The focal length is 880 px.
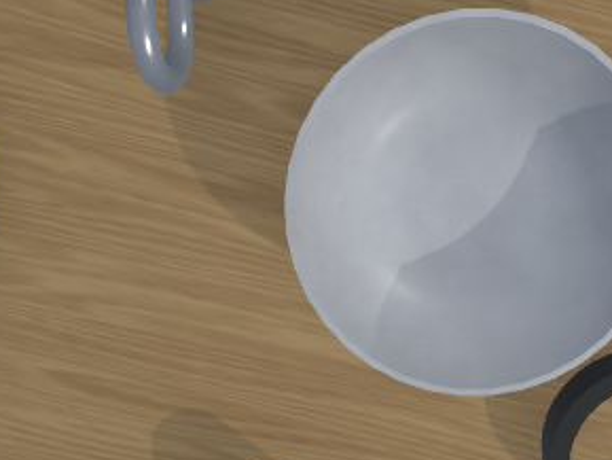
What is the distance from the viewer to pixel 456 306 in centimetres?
39.1

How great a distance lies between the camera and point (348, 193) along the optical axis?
38.4 centimetres

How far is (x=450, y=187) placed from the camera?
387 millimetres

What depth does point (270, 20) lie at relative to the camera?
38.8cm

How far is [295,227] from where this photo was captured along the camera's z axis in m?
0.359

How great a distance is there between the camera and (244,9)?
1.273 ft
